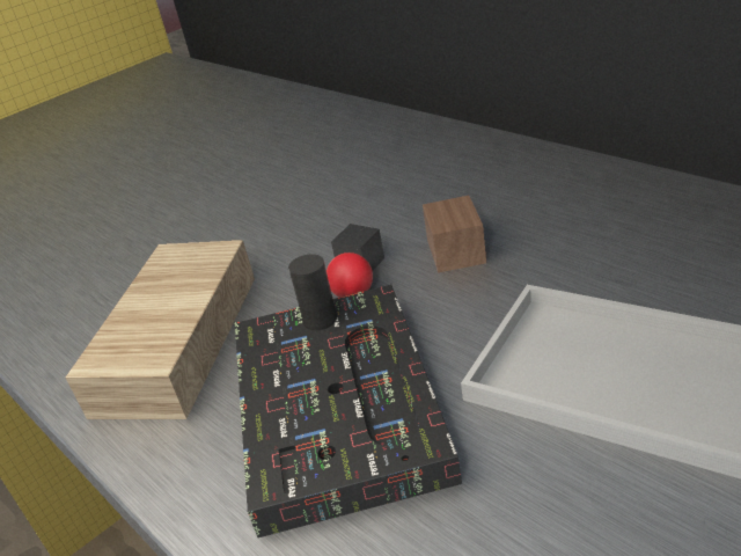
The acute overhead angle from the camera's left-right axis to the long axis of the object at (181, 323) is 81°.
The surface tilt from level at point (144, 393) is 90°.
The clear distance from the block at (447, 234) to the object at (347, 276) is 6.1 cm.
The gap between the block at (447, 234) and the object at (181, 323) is 17.6 cm.
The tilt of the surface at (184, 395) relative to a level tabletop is 90°.
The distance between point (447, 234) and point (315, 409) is 22.4 cm.
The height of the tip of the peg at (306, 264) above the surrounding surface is 5.6 cm.
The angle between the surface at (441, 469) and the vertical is 0°.
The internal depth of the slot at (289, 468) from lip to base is 0.4 cm.
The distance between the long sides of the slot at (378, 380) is 3.6 cm.
